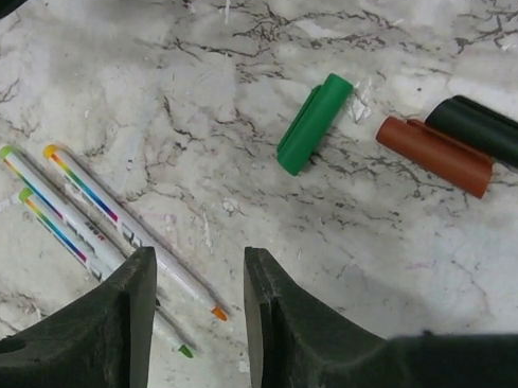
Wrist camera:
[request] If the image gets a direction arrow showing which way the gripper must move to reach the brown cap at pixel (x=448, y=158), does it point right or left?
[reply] right
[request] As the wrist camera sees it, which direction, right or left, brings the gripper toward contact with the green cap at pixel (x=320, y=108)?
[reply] right
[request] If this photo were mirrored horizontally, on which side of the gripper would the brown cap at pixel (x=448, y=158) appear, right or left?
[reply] left
